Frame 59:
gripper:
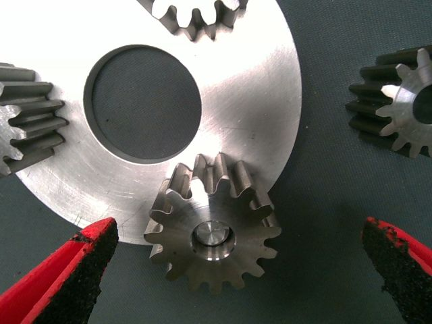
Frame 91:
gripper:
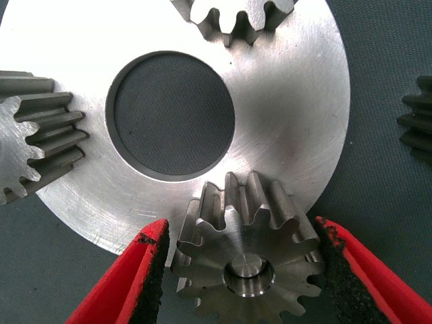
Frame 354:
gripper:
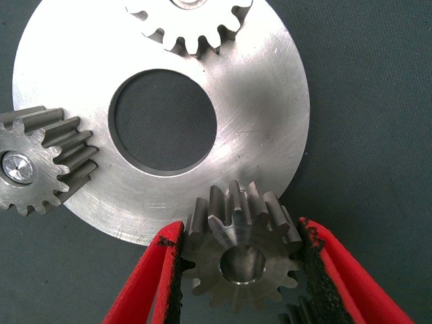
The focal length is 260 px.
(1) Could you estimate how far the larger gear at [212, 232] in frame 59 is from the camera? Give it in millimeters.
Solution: 100 mm.
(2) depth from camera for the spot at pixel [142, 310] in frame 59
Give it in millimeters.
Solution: 148 mm.
